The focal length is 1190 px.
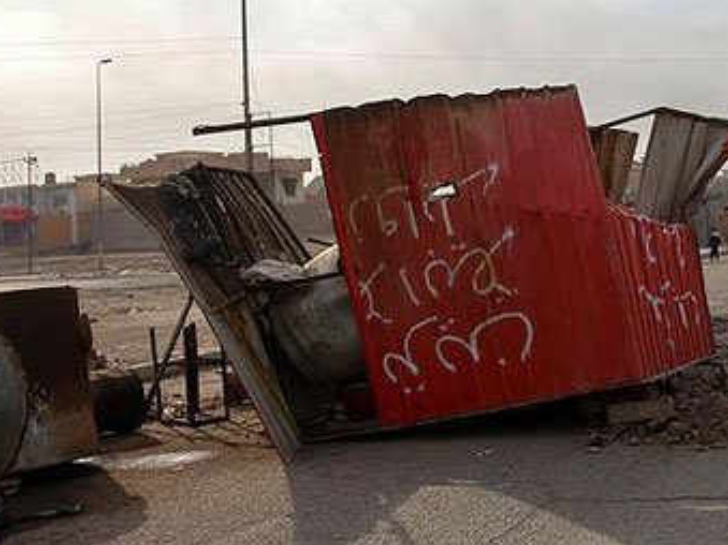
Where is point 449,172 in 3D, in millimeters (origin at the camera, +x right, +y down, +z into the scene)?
(681, -792, 9442)

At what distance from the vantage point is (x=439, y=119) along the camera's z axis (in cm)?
950

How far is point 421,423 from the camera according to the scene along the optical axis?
945 centimetres

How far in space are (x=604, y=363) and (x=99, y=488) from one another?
3849 millimetres

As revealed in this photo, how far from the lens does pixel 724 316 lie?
18.0 metres

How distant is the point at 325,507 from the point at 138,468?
8.18 ft

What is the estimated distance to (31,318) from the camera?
28.4 ft

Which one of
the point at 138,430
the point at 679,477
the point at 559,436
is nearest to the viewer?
the point at 679,477

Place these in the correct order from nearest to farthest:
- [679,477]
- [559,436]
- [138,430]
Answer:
[679,477] < [559,436] < [138,430]

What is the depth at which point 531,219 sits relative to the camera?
936cm

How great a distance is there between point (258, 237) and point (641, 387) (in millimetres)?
4479

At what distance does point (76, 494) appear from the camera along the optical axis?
8.49 metres

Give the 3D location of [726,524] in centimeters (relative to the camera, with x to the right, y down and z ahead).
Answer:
(190, 132, 609)

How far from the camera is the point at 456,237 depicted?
9.41 meters

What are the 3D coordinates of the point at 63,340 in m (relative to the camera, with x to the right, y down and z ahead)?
(-2.18, 0.49, 8.90)

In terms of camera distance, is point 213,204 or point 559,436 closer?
point 559,436

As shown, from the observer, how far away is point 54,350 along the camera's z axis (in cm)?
883

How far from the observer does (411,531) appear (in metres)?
6.56

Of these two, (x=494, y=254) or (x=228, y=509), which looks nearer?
(x=228, y=509)

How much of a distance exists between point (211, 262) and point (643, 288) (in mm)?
3662

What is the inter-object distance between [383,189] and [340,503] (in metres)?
2.95

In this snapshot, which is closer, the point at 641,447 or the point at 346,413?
the point at 641,447

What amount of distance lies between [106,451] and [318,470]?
244cm
